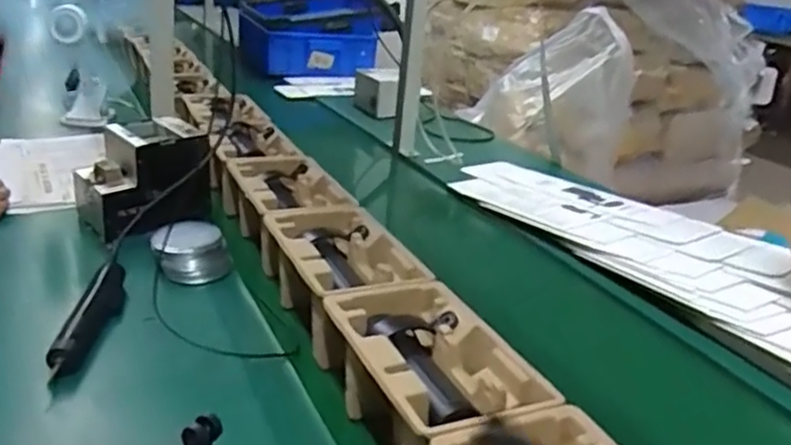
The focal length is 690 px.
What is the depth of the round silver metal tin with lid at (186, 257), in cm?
100.0
